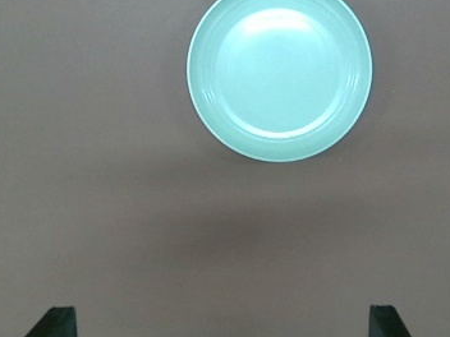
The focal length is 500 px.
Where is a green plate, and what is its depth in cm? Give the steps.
Position in the image: (279, 63)
Edge pixels: (188, 69), (371, 69)
Size in pixels = 371 - 188 = 183 px
Real size: about 19.5 cm
Distance from the camera = focal length * real size / size in pixels = 500 * 19.5 / 183 = 53.3 cm
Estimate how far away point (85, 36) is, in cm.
54.4
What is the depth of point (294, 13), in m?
0.534
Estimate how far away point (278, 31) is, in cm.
53.8
